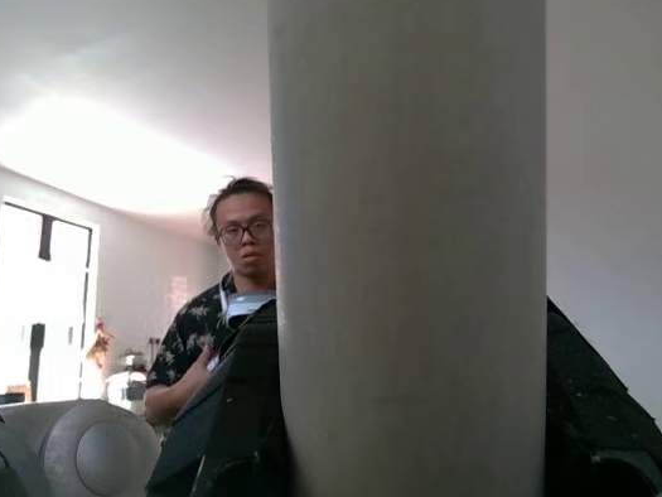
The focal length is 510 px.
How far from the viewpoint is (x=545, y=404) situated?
0.204ft

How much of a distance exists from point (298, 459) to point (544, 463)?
30mm

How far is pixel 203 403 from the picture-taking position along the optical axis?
0.217ft

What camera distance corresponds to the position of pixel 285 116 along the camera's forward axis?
6.2 centimetres

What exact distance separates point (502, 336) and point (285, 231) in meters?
0.028

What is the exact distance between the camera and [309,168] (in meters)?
0.059

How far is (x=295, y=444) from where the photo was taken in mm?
62

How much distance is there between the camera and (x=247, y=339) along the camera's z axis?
2.86 inches

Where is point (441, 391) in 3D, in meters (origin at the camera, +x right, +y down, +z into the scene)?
(0.012, 0.016, 0.055)

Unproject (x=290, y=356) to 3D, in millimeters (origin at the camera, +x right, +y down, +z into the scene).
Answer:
(-5, 13, 62)

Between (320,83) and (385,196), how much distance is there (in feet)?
0.050

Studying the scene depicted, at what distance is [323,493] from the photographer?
60 mm

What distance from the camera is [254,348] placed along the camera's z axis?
7.1 centimetres

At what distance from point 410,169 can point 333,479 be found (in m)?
0.036

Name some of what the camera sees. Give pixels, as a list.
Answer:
- person (216, 318)
